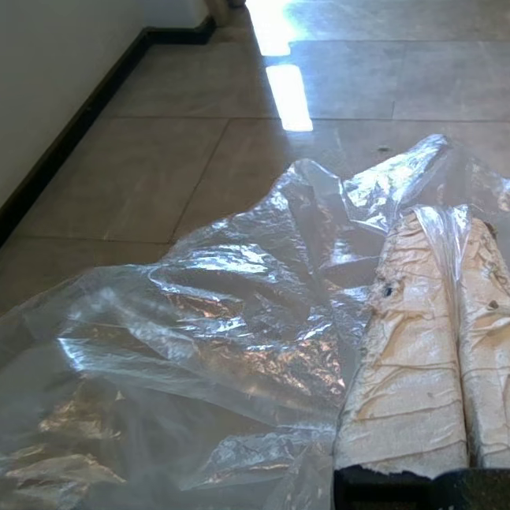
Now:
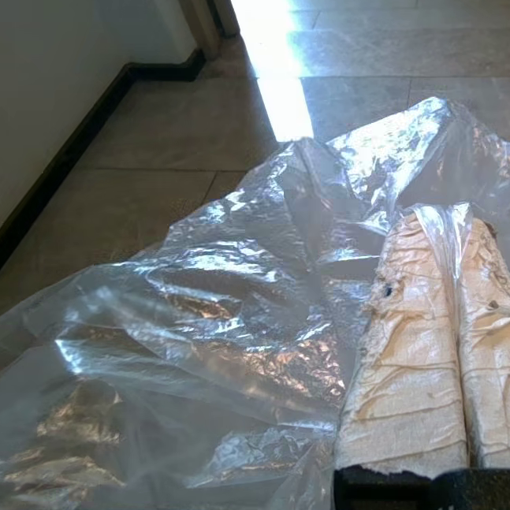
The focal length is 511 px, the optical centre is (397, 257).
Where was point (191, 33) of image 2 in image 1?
[204, 2]
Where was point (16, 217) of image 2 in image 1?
[51, 154]
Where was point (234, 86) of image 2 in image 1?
[243, 49]
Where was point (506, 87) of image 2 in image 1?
[491, 49]
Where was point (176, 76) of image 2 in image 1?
[189, 40]
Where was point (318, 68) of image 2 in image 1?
[321, 33]
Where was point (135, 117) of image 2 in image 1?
[153, 74]
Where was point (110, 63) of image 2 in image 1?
[130, 26]
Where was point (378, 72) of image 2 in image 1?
[375, 37]
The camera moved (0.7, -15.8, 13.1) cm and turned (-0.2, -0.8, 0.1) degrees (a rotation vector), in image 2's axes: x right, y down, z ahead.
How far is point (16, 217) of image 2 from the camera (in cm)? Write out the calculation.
In image 1: (51, 154)
Lens distortion: small
With the camera's turn undone = (51, 154) rotated by (0.2, 0.8, -0.1) degrees = (61, 154)
Shift in y = 154 − 217 = -63 px
Pixels from centre = 154 − 257 = -103 px
Depth = (focal length × move down − pixels from centre × move ahead) / shift = (511 × (-15.8) − (-103) × 13.1) / (-63) = (-8073.8 − (-1349.3)) / (-63) = -6724.5 / (-63) = 106.7 cm
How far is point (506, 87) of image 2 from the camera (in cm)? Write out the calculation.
In image 1: (491, 49)
Lens distortion: small
With the camera's turn undone = (491, 49) rotated by (0.2, 0.8, -0.1) degrees = (498, 46)
Shift in y = 46 − 87 = -41 px
Pixels from centre = 46 − 257 = -211 px
Depth = (focal length × move down − pixels from centre × move ahead) / shift = (511 × (-15.8) − (-211) × 13.1) / (-41) = (-8073.8 − (-2764.1)) / (-41) = -5309.7 / (-41) = 129.5 cm
